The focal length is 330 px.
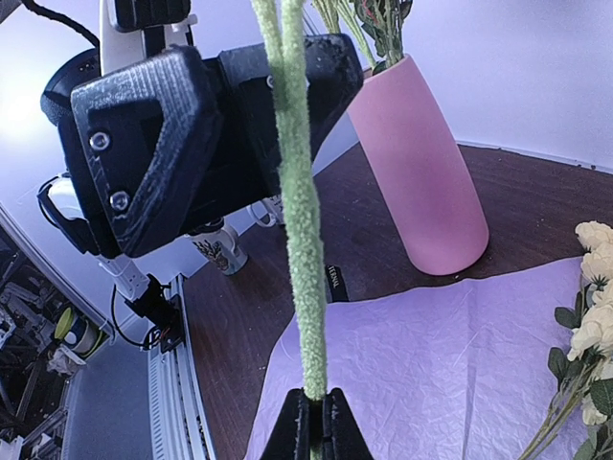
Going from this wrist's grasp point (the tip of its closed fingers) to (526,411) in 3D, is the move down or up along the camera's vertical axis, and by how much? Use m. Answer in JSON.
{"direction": "down", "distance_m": 0.118}

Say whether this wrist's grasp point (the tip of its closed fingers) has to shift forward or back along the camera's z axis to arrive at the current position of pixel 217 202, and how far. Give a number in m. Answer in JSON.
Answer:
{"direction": "forward", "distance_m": 0.035}

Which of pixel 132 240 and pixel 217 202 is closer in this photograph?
pixel 132 240

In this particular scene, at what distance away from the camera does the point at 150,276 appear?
2.101 ft

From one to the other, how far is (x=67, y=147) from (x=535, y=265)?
17.79 inches

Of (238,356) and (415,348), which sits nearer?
(415,348)

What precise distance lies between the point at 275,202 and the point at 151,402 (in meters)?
0.51

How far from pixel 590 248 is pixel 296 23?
1.304 feet

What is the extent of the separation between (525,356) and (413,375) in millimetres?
126

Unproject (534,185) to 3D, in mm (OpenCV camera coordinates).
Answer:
(357, -68, 432)

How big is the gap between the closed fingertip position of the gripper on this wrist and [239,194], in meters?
0.09

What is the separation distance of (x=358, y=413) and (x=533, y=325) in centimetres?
21.5

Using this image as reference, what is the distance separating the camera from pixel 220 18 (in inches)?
28.58

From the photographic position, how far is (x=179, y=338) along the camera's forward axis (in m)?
0.62

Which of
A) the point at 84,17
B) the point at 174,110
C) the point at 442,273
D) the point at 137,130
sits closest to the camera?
the point at 174,110

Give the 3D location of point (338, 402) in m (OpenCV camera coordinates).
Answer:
(0.007, 0.047, 0.079)

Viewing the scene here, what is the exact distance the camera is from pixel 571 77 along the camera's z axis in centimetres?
34.2

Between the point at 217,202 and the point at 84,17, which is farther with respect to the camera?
the point at 84,17

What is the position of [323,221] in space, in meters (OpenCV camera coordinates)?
(0.025, -0.013, 0.696)

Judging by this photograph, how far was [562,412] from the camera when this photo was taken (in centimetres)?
18.5

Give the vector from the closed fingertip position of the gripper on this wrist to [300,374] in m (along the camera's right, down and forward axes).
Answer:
(-0.016, 0.135, 0.301)

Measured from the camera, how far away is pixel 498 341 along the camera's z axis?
29.6 centimetres

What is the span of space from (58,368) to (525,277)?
1.20 meters

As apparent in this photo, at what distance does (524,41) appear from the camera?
376mm

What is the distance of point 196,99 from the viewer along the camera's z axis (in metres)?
0.06

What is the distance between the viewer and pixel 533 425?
211 millimetres

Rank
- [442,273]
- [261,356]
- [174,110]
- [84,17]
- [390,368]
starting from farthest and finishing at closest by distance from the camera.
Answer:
[84,17] > [261,356] > [442,273] > [390,368] > [174,110]
